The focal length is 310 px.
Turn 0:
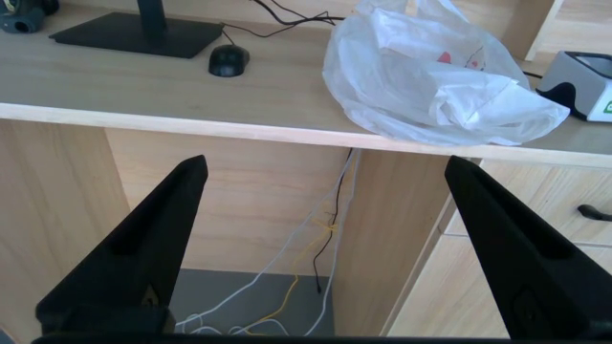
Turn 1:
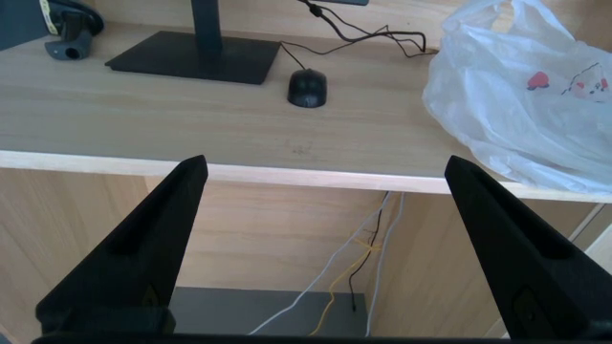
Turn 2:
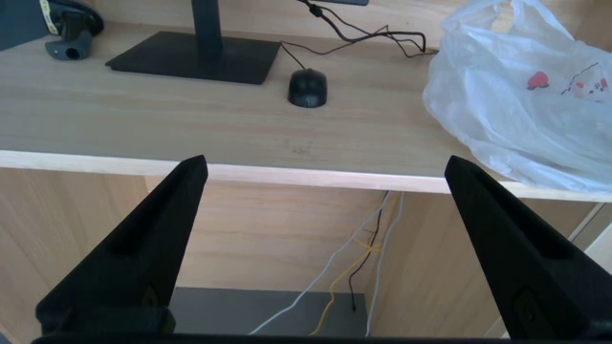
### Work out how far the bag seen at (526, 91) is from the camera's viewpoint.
Roughly 27.3 cm

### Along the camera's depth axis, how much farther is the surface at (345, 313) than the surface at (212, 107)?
Roughly 73.4 cm

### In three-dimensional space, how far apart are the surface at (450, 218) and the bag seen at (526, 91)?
Roughly 38.1 cm

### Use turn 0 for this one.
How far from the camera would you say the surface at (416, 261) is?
Roughly 49.4 cm

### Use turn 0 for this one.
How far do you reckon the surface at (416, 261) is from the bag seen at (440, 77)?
Roughly 34.0 cm

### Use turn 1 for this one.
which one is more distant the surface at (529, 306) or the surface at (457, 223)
The surface at (457, 223)

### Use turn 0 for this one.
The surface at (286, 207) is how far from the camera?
Roughly 101.6 cm

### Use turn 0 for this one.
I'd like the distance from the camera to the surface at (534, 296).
Roughly 7.9 cm

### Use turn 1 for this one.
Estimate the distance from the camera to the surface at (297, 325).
Roughly 107.0 cm

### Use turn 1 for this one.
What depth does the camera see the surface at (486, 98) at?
Roughly 29.1 cm

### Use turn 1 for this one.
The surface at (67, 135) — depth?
Roughly 28.9 cm

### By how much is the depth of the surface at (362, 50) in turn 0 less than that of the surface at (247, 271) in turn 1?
78.4 cm

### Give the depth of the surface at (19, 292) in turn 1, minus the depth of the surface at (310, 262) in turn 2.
-56.5 cm

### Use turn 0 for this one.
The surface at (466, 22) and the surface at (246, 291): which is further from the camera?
The surface at (246, 291)

